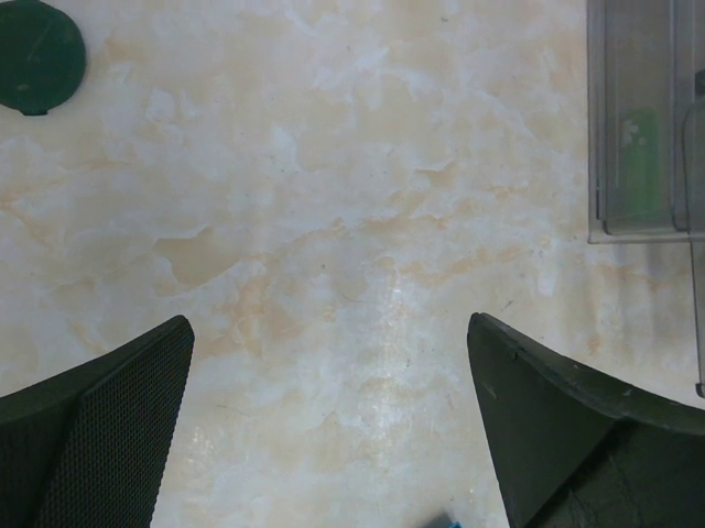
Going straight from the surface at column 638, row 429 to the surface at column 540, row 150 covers 27.0 centimeters.
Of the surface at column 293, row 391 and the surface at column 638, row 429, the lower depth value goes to the surface at column 638, row 429.
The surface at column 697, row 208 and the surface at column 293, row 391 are 23.3 centimeters apart.
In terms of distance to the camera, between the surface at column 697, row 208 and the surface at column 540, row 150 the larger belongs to the surface at column 540, row 150.
